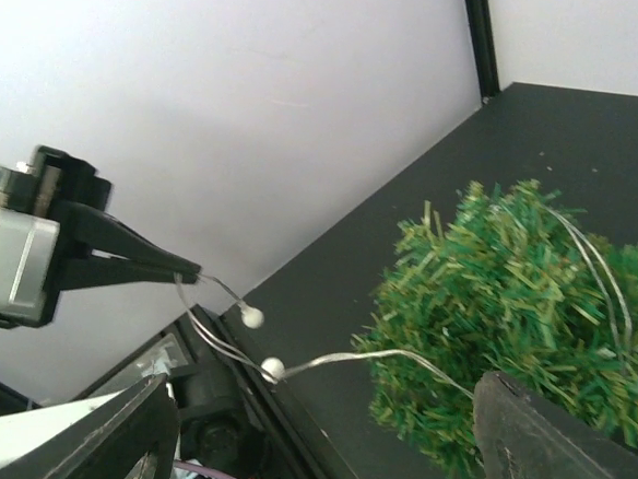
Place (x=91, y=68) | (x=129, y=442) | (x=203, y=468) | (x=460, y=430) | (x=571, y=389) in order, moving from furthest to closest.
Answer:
(x=91, y=68) → (x=203, y=468) → (x=460, y=430) → (x=571, y=389) → (x=129, y=442)

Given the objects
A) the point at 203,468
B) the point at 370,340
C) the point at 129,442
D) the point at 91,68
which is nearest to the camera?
the point at 129,442

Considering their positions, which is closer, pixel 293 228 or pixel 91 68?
pixel 91 68

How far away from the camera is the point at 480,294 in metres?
0.235

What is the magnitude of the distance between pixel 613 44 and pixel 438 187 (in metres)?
0.338

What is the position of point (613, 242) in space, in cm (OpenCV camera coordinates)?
(35.4, 0.3, 51.3)

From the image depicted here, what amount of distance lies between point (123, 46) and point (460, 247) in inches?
20.18

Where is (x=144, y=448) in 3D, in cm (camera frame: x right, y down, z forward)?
(-3.3, 3.9, 7.9)

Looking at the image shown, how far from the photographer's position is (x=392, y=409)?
0.279 metres

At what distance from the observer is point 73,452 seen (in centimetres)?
6.0

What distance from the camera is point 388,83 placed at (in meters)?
0.770

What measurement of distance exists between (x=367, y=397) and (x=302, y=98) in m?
0.464

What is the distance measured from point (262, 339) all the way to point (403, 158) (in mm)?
464

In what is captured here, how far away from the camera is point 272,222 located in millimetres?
756

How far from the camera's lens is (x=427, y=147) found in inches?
34.82

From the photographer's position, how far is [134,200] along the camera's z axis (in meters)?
0.616

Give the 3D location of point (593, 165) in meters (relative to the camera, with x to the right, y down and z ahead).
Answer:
(0.393, -0.106, 0.612)

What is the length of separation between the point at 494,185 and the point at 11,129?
0.660 m

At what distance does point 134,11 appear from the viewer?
52.7cm

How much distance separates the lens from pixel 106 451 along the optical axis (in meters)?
0.065

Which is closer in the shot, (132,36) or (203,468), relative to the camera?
(203,468)

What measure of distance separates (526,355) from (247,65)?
0.563 metres
